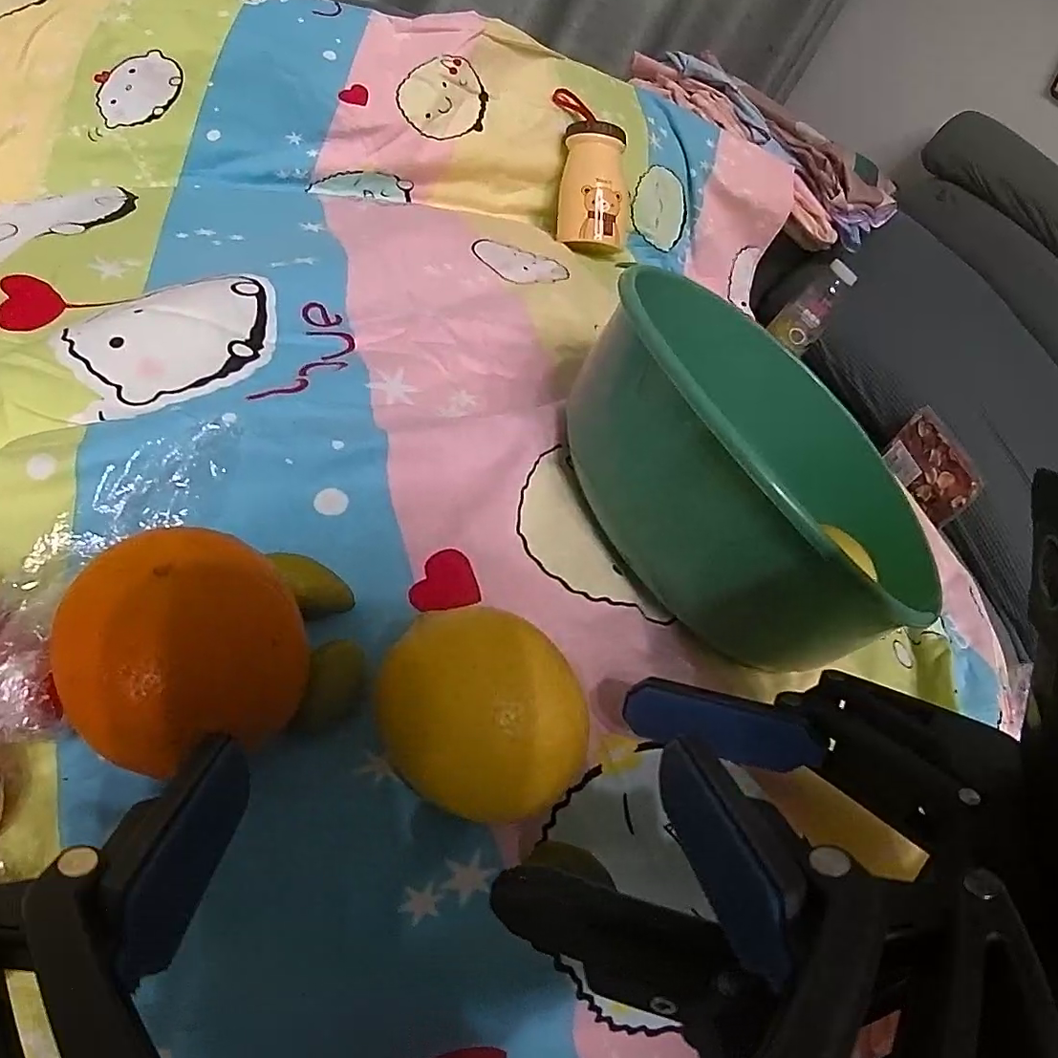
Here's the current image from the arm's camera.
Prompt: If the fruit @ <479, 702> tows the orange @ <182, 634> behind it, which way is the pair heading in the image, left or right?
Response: right

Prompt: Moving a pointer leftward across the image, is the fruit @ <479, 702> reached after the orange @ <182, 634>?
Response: no

